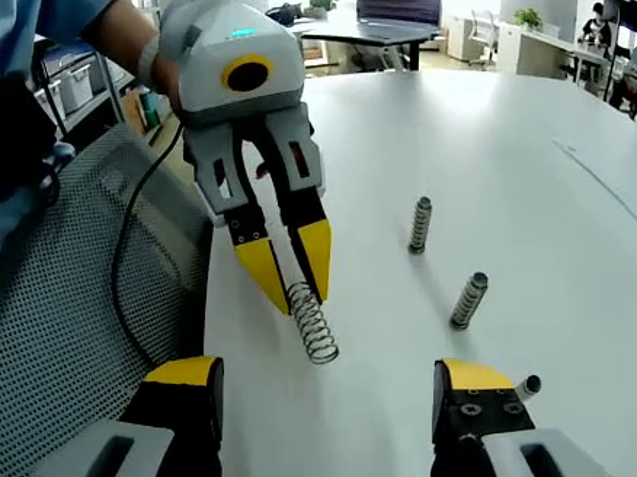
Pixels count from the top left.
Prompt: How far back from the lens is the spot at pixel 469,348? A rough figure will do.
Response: roughly 21 cm

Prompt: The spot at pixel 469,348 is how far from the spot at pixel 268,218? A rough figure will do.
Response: roughly 24 cm

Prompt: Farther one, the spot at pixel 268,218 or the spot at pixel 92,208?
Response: the spot at pixel 268,218

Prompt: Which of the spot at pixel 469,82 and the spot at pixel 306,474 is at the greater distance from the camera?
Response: the spot at pixel 469,82

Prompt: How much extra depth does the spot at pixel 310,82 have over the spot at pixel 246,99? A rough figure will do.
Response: roughly 53 cm

